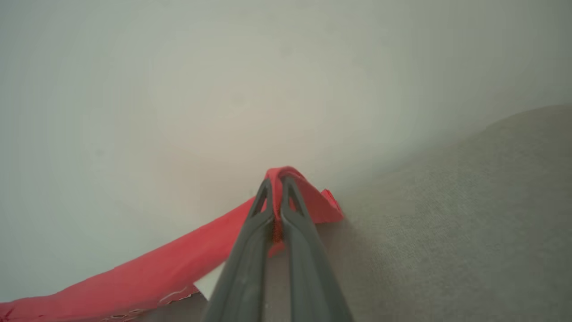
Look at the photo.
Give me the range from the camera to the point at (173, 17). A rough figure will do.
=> 301 mm.
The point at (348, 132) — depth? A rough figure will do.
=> 372 mm.
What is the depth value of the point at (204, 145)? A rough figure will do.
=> 387 mm.
